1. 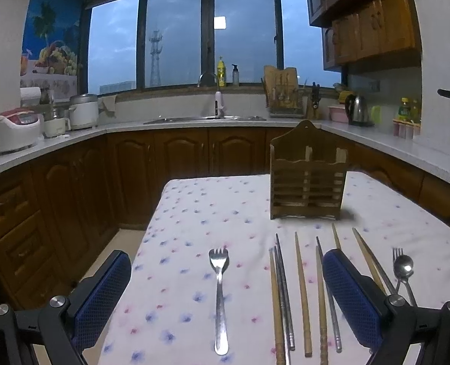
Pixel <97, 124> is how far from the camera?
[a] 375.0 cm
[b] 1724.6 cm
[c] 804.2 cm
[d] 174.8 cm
[d] 174.8 cm
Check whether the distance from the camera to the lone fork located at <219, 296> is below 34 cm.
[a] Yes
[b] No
[a] Yes
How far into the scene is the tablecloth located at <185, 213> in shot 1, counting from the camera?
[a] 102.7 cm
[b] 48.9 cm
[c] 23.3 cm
[b] 48.9 cm
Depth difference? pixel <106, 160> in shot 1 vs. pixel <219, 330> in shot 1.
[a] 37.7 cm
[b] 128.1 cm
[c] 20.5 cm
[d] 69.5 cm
[b] 128.1 cm
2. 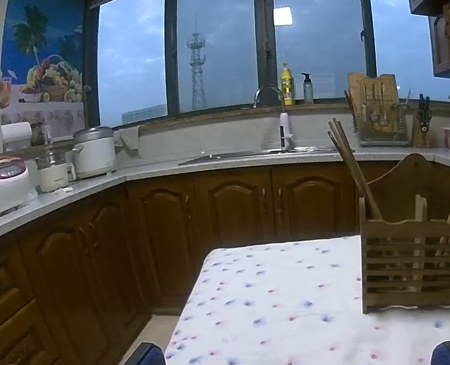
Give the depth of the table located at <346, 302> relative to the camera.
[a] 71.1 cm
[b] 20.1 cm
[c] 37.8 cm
[c] 37.8 cm
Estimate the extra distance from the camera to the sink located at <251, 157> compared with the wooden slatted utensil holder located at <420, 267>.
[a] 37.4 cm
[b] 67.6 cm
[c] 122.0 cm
[c] 122.0 cm
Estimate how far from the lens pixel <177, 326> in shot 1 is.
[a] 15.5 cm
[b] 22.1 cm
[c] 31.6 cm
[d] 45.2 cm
[b] 22.1 cm
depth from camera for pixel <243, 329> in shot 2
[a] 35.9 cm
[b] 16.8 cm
[a] 35.9 cm
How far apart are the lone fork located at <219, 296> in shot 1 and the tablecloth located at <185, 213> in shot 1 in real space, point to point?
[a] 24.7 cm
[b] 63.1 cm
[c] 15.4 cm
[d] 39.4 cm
[a] 24.7 cm
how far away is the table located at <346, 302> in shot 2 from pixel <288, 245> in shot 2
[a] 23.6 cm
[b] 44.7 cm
[a] 23.6 cm
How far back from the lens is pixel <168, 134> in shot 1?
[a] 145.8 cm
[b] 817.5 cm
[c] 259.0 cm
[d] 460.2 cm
[a] 145.8 cm
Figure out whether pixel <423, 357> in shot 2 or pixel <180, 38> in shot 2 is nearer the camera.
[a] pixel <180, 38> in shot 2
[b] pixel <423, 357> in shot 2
[b] pixel <423, 357> in shot 2
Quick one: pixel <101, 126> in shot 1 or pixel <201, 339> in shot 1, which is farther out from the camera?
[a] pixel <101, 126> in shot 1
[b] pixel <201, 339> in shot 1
[a] pixel <101, 126> in shot 1
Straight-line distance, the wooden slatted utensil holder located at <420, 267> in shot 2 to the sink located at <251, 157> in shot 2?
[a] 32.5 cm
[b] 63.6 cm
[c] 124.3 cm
[c] 124.3 cm
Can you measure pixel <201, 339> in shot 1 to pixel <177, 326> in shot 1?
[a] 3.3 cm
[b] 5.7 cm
[a] 3.3 cm
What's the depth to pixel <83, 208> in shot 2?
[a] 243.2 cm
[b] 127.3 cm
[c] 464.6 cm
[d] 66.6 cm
[b] 127.3 cm
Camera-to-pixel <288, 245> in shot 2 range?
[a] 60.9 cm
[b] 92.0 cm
[a] 60.9 cm
